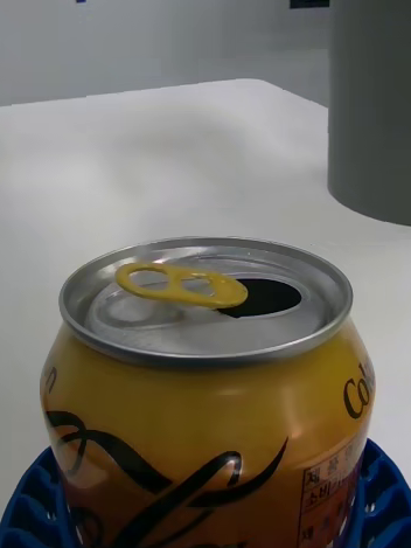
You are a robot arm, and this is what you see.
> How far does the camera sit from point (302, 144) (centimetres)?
Point (302, 144) sits about 58.4 cm away.
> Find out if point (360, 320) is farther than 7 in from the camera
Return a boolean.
true
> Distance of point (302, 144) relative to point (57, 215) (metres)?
Around 0.324 m, point to point.
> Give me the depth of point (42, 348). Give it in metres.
About 0.269 m.
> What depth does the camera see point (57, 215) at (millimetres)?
Roughly 424 mm.
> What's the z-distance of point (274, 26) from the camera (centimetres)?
I'd estimate 147.2 cm.
